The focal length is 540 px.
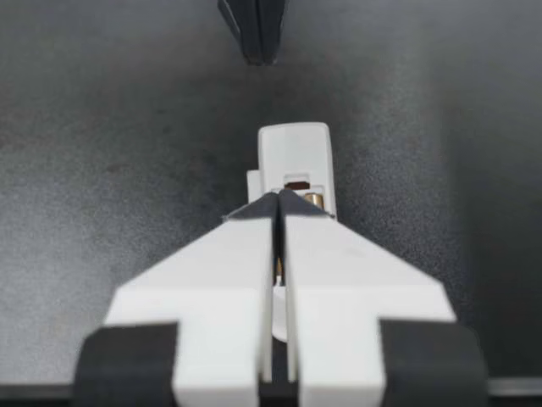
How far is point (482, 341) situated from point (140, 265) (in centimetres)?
20.7

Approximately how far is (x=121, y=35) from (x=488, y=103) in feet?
0.915

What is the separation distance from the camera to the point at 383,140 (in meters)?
0.364

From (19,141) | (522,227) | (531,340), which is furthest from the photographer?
(19,141)

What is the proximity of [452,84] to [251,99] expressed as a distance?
0.143 meters

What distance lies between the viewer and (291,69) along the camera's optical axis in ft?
1.298

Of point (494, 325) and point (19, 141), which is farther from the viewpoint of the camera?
point (19, 141)

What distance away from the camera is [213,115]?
1.255ft

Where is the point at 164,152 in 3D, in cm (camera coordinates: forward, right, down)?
(37.2, -7.2, -4.1)

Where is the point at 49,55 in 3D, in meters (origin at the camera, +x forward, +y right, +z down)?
(0.418, -0.170, -0.121)

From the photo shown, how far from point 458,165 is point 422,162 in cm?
2.3

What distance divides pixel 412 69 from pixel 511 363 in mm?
210

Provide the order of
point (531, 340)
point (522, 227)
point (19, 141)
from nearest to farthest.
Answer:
point (531, 340), point (522, 227), point (19, 141)

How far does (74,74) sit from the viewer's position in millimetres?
408

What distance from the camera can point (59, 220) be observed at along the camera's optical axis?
0.355 metres

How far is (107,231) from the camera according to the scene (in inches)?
13.76

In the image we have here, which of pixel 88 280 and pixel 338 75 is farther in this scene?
pixel 338 75

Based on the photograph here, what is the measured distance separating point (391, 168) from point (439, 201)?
1.46 inches

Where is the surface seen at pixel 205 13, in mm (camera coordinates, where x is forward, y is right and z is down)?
(426, -50, -156)

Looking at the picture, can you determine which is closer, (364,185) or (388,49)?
(364,185)

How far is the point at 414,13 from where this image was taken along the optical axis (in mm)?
412

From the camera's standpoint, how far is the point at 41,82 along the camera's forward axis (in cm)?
40.7

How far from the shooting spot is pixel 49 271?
340 millimetres
